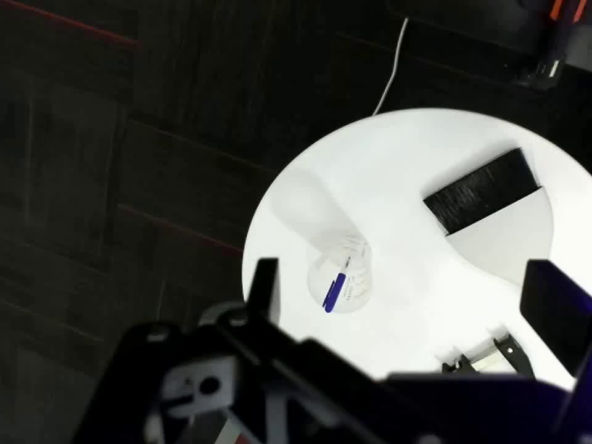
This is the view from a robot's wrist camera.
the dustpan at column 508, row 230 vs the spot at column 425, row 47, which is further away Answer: The spot at column 425, row 47.
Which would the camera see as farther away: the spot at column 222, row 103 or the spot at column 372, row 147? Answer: The spot at column 222, row 103.
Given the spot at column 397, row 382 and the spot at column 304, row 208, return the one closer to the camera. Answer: The spot at column 397, row 382.
